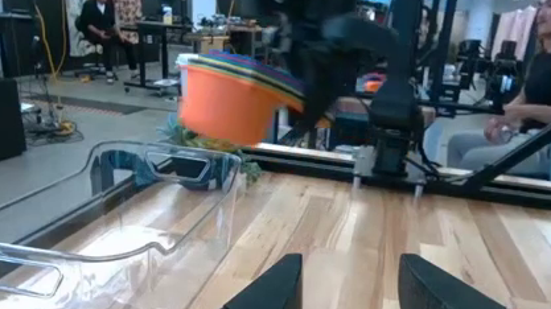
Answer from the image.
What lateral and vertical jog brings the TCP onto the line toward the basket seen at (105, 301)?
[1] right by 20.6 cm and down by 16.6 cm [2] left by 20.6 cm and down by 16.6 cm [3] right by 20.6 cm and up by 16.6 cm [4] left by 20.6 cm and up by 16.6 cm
2
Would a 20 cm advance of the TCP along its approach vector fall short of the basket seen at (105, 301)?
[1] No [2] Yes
2
